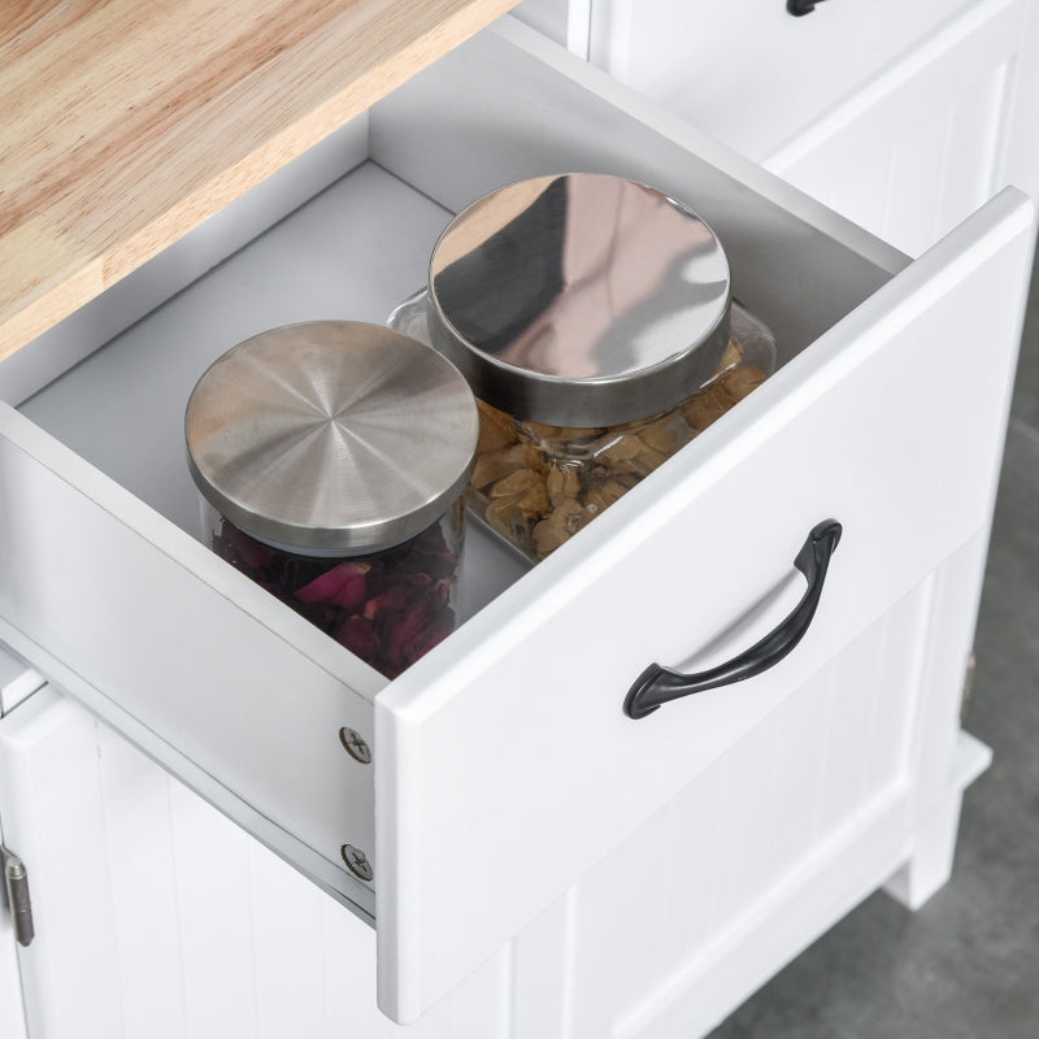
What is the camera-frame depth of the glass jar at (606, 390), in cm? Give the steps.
Edge pixels: (471, 483), (730, 275)
Actual size parallel to the image plane ≈ 12.0 cm
Size in pixels = √((730 − 471)² + (483 − 275)²) = 332 px
Focal length ≈ 3930 px
Depth = focal length × actual size ÷ size in pixels = 3930 × 12.0 ÷ 332 = 142.0 cm
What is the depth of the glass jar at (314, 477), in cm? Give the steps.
Edge pixels: (388, 327), (390, 679)
Actual size parallel to the image plane ≈ 12.3 cm
Size in pixels = √((390 − 388)² + (679 − 327)²) = 352 px
Depth = focal length × actual size ÷ size in pixels = 3930 × 12.3 ÷ 352 = 137.3 cm
